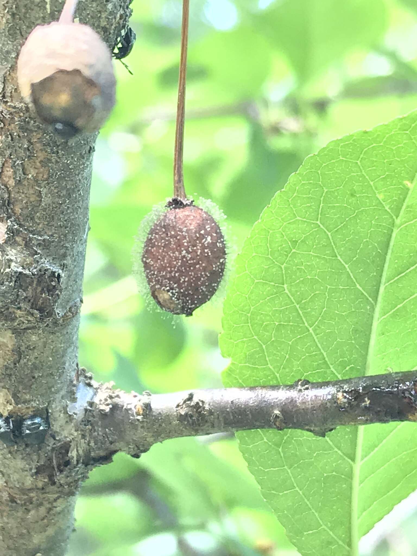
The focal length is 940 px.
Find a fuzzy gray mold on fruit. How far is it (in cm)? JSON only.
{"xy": [183, 258], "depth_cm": 9.9}
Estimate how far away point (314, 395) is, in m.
0.093
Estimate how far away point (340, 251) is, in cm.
9.6
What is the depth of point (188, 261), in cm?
9.9
